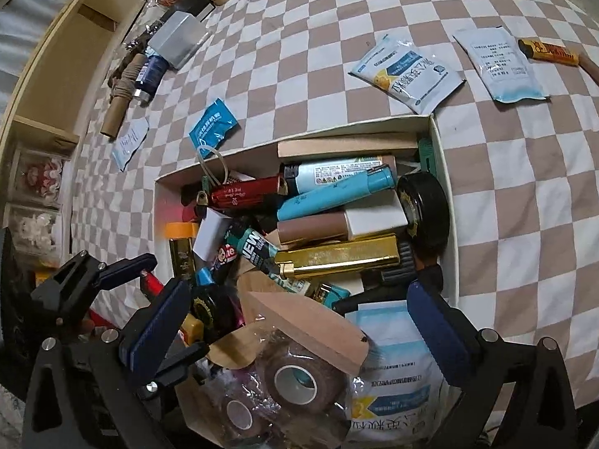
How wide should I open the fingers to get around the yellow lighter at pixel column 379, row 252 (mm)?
Approx. 18mm.
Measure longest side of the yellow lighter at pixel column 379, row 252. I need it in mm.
Approx. 75mm.
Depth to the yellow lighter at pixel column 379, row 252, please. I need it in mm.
Approx. 149mm.
